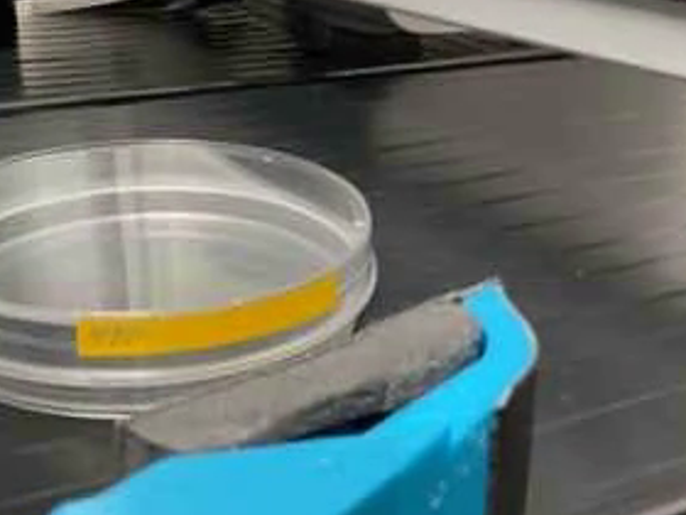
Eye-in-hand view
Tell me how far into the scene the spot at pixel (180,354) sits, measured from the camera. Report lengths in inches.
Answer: Depth: 7.9in.
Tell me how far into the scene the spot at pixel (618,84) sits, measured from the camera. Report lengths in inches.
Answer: Depth: 17.7in.
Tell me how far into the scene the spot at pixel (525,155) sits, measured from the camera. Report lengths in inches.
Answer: Depth: 14.2in.
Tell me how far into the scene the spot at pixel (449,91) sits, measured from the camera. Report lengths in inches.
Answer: Depth: 17.1in.
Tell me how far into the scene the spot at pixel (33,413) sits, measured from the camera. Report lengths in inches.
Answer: Depth: 8.1in.
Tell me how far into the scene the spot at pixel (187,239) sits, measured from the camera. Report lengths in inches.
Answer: Depth: 10.5in.
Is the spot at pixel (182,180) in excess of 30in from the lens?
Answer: no
